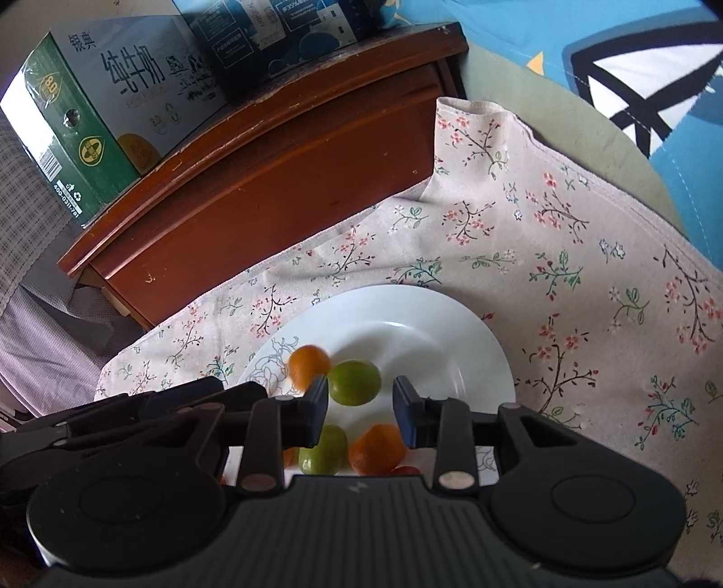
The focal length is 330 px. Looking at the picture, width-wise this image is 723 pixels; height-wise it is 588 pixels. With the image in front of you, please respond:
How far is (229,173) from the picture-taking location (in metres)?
0.283

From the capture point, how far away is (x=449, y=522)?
4.5 cm

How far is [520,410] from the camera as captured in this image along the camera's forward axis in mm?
82

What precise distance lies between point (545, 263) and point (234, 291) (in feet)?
1.011

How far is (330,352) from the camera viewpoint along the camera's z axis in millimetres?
257

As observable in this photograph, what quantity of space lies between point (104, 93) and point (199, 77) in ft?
0.757

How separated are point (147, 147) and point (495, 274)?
34.1cm

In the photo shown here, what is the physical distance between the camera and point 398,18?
29.9 cm

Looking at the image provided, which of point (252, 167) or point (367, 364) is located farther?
point (252, 167)

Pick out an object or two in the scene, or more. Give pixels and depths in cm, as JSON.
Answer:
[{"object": "blurred green fruit", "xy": [353, 382], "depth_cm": 20.6}, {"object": "blurred orange", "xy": [309, 362], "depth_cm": 21.9}, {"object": "plate", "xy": [452, 325], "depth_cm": 21.8}]

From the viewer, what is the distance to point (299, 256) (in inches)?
13.99

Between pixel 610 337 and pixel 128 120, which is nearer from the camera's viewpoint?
pixel 610 337

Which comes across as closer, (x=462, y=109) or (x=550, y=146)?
(x=550, y=146)

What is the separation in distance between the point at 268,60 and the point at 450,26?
310 mm

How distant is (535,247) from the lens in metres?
0.234

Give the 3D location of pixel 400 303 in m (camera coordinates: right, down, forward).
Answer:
(0.032, 0.000, 0.249)

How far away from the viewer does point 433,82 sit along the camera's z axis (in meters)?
0.255

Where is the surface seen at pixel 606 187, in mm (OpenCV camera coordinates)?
(132, -62, 133)
